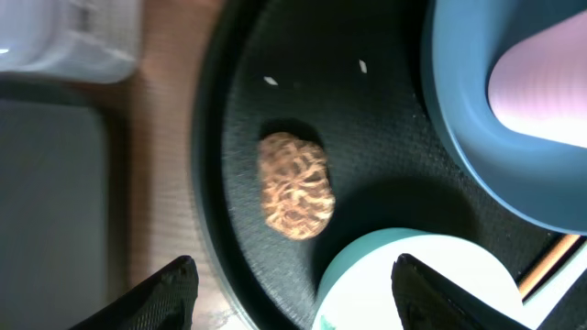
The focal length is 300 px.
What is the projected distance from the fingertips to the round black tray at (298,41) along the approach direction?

11.8 cm.

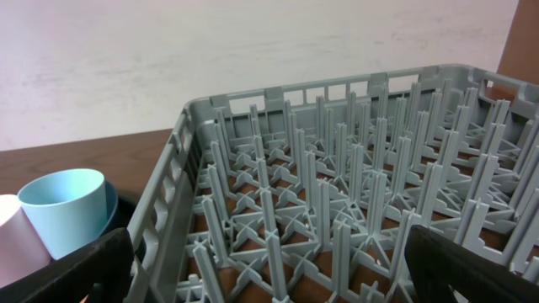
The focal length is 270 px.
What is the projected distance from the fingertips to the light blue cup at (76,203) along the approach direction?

14.3 cm.

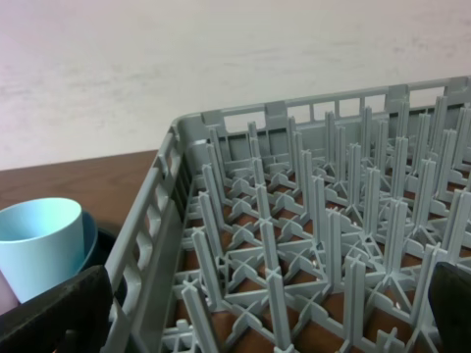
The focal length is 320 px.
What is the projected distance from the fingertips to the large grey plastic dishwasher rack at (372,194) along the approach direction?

21.2 cm.

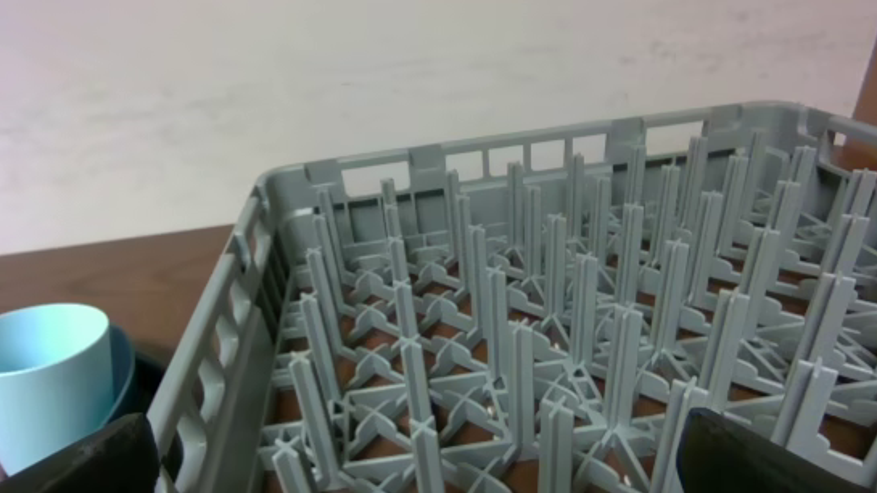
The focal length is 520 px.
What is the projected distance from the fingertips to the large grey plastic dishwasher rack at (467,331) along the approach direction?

26.0 cm.

